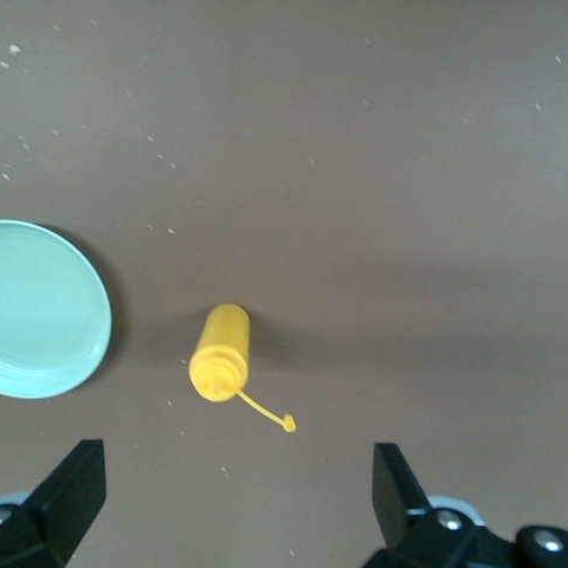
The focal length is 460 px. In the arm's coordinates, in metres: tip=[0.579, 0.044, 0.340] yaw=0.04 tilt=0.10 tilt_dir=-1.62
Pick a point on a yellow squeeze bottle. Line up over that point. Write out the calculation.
Yellow squeeze bottle: pixel (219, 369)
Where the gripper would land: (263, 273)
Gap right in the image: about -0.033 m
Gap up in the image: about -0.051 m
Image right, in the arm's axes = (cos(yaw), sin(yaw)) = (cos(0.04), sin(0.04)) = (0.999, 0.040)
Image up, in the arm's axes = (-sin(yaw), cos(yaw)) = (-0.040, 0.999)
Move = gap right * image right + gap up * image up = -0.033 * (0.999, 0.040) + (-0.051) * (-0.040, 0.999) = (-0.031, -0.052) m
Goal = tip + move = (0.579, 0.044) + (-0.031, -0.052) = (0.548, -0.008) m
Distance to move = sqrt((-0.031)^2 + (-0.052)^2) = 0.061 m
Lined up already (within 0.02 m)? 0.061 >= 0.02, so no
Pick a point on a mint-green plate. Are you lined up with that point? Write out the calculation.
Mint-green plate: pixel (17, 307)
Where the gripper would land: (263, 273)
Gap right in the image: about -0.274 m
Gap up in the image: about -0.035 m
Image right, in the arm's axes = (cos(yaw), sin(yaw)) = (cos(0.04), sin(0.04)) = (0.999, 0.040)
Image up, in the arm's axes = (-sin(yaw), cos(yaw)) = (-0.040, 0.999)
Move = gap right * image right + gap up * image up = -0.274 * (0.999, 0.040) + (-0.035) * (-0.040, 0.999) = (-0.272, -0.046) m
Goal = tip + move = (0.579, 0.044) + (-0.272, -0.046) = (0.307, -0.002) m
Distance to move = sqrt((-0.272)^2 + (-0.046)^2) = 0.276 m
Lined up (within 0.02 m)? 0.276 >= 0.02, so no
